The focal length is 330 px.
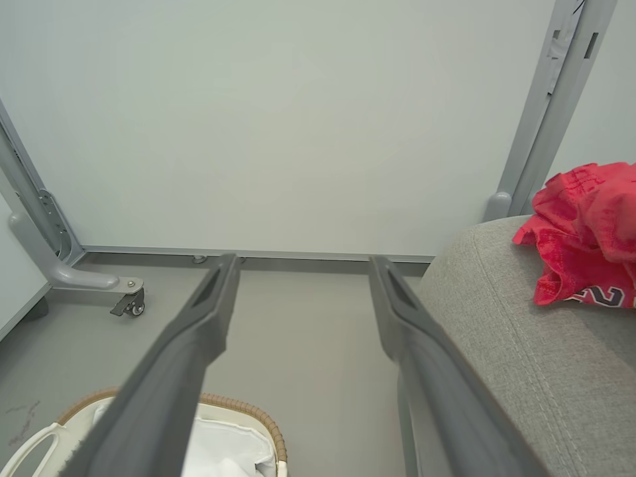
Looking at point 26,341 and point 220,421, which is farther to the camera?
point 26,341

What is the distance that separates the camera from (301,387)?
567mm

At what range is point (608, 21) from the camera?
1.548ft

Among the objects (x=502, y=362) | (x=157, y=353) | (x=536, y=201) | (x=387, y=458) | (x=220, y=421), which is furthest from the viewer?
(x=387, y=458)

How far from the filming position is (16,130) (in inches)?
23.62

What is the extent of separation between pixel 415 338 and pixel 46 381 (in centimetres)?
77.2

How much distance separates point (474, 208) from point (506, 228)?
1.032ft

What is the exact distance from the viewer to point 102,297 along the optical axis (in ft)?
2.449

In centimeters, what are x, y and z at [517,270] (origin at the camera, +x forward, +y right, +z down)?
(31.0, 18.2, 2.9)

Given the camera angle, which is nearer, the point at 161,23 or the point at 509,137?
the point at 161,23

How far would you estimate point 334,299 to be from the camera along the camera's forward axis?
0.733m

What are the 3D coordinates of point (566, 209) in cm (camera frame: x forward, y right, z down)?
(30.5, 22.2, -2.6)

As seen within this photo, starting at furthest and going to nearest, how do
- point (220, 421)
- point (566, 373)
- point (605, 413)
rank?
point (220, 421)
point (566, 373)
point (605, 413)

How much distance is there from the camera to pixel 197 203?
68.5cm

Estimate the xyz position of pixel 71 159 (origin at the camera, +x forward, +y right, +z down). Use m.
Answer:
(0.636, -0.518, -0.167)

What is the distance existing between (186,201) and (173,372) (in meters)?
0.678

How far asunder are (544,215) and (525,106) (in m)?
0.313

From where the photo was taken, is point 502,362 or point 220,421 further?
point 220,421

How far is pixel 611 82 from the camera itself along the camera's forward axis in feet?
1.695

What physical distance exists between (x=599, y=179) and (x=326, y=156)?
1.337 ft

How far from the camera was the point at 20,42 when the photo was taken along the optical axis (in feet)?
1.649

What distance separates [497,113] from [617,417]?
0.490m

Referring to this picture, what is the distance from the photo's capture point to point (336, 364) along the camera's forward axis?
1.981 feet
